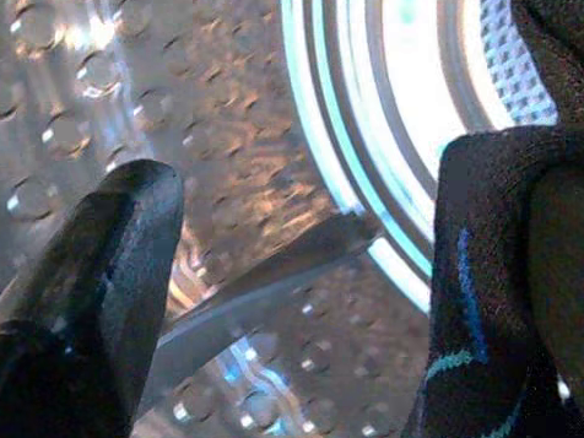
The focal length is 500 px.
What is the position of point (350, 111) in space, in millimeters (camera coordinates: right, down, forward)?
(53, -100, 452)

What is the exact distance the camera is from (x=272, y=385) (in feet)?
1.20

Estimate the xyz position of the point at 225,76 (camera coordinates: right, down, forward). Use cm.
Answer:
(-5.6, -11.9, 40.5)

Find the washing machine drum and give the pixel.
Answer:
(37, 91)

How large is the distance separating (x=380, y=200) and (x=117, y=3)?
281 millimetres

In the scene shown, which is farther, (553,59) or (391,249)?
(391,249)

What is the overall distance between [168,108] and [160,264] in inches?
12.25

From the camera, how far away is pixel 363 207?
46.7 centimetres

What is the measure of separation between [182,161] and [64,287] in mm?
332

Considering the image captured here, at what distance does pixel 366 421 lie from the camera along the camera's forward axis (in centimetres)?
38.0

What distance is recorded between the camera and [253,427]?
0.35 m

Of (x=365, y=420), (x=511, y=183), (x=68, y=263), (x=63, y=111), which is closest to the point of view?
(x=68, y=263)

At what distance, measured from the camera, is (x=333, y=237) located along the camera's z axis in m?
0.45

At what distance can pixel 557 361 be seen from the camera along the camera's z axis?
0.08 m

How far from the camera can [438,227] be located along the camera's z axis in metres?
0.09

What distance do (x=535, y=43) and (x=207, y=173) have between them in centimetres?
32.2

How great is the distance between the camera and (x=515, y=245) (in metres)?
0.09

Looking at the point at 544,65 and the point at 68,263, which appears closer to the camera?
the point at 68,263
